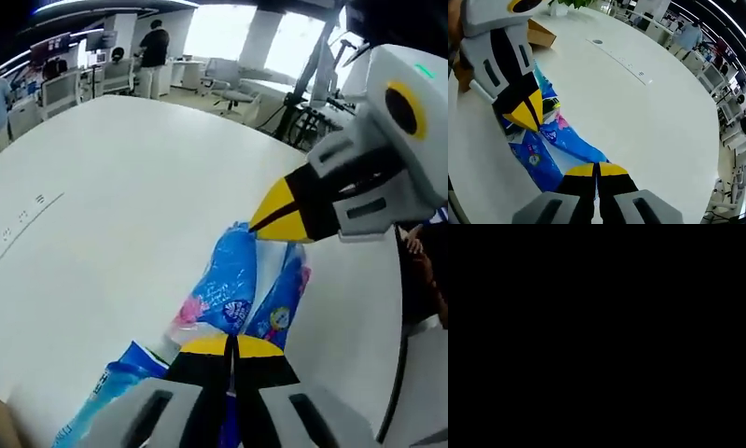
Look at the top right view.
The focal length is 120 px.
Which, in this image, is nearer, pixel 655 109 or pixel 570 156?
pixel 570 156

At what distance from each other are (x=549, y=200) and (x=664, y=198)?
23.7 cm

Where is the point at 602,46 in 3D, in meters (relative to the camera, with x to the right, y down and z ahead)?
(0.022, -0.239, 0.392)

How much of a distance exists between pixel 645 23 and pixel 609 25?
13.280 ft

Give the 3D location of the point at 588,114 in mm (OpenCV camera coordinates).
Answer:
(-17, 4, 226)

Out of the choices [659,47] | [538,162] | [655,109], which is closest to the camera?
[538,162]

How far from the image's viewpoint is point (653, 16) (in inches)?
129.80

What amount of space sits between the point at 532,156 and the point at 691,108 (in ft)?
1.649

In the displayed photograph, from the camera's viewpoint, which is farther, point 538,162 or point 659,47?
point 659,47

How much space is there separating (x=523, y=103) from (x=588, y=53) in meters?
0.302

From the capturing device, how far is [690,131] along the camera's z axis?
285 millimetres

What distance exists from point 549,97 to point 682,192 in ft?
1.146

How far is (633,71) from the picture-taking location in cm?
34.9

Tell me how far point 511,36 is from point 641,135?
0.865 feet

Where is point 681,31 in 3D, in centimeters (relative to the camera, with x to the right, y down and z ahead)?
(170.5, -159.3, 152.5)

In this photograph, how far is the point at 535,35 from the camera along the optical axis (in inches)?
8.97

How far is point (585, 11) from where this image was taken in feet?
2.439

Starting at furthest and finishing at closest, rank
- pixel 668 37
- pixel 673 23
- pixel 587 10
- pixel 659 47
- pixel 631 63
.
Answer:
pixel 673 23
pixel 668 37
pixel 587 10
pixel 659 47
pixel 631 63

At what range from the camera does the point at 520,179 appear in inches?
5.23

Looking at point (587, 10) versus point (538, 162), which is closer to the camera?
point (538, 162)

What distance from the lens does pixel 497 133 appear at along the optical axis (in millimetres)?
155

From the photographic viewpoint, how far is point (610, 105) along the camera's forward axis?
0.826ft

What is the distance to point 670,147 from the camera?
9.23 inches
